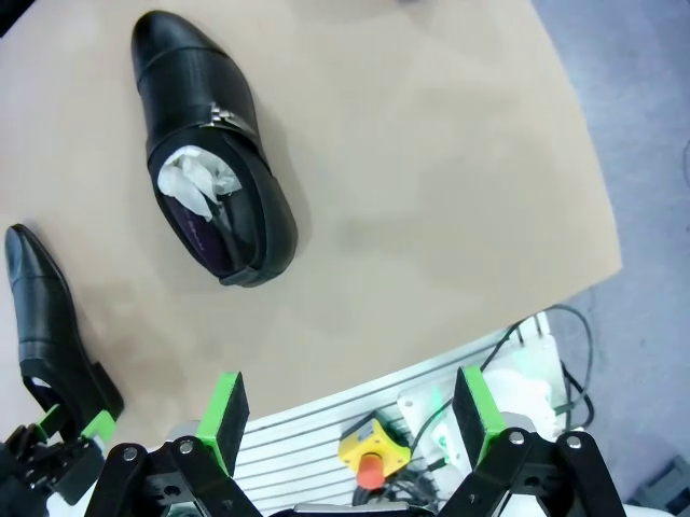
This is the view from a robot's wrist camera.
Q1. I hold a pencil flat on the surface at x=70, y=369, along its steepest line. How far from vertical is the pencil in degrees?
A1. 2

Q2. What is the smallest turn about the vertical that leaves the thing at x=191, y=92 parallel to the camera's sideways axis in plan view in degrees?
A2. 67

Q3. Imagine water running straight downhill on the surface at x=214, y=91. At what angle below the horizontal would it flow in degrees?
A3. 59

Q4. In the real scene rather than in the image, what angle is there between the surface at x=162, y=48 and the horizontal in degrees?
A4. 16

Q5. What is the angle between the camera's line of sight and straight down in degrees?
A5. 14

